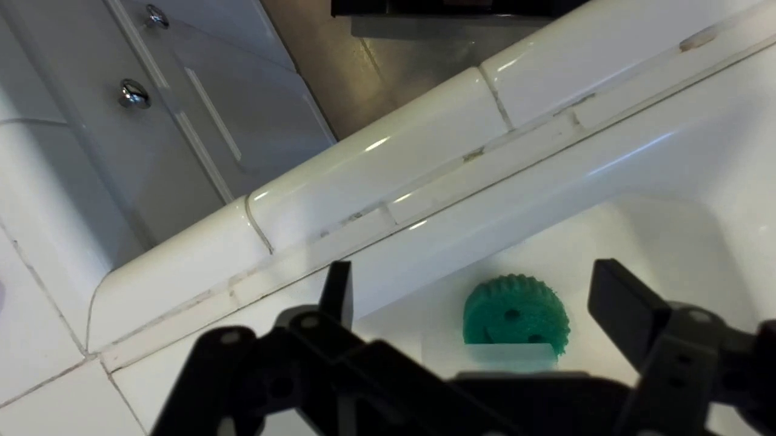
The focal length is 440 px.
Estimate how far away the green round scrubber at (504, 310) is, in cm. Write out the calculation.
Actual size ~ 9.3 cm
Endpoints: (465, 305), (567, 318)
Size in the image = sqrt((567 - 465)**2 + (318 - 305)**2) = 103 px
Depth = focal length * actual size / size in the image = 440 * 9.3 / 103 = 39.7 cm
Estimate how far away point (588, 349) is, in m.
0.447
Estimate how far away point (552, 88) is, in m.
0.225
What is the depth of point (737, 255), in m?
0.264
